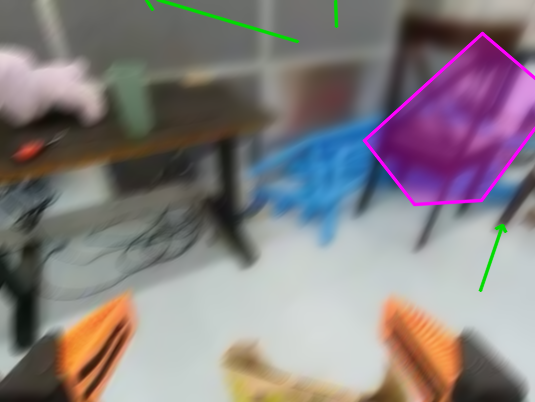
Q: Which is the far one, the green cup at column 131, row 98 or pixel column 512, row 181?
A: pixel column 512, row 181
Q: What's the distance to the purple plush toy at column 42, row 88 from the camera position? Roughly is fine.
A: 0.9 m
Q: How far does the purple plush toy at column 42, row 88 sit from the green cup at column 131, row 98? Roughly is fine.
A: 0.3 m
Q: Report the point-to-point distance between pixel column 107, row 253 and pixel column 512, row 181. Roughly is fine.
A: 2.4 m
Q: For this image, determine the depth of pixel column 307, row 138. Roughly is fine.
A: 1.9 m
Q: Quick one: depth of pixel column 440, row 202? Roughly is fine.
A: 1.4 m
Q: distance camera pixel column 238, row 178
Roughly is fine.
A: 1.5 m
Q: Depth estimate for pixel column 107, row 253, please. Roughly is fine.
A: 1.4 m
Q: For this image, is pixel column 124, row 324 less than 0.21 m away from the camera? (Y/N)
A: Y
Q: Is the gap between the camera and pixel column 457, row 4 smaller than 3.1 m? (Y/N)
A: Y
